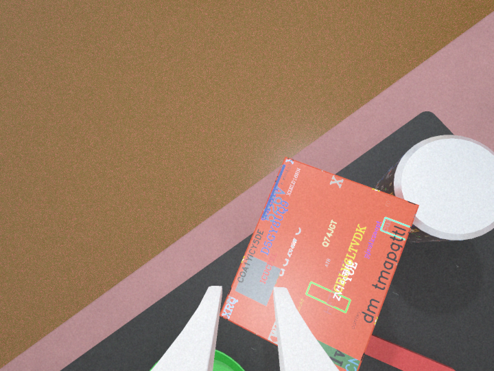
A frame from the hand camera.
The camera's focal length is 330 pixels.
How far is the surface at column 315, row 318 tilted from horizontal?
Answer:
0 degrees
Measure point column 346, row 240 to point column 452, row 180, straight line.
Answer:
4.3 inches
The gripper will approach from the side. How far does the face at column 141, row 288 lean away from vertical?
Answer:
90 degrees
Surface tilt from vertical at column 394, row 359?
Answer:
90 degrees
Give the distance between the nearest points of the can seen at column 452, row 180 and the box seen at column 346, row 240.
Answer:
0.3 inches
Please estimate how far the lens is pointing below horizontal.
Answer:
75 degrees
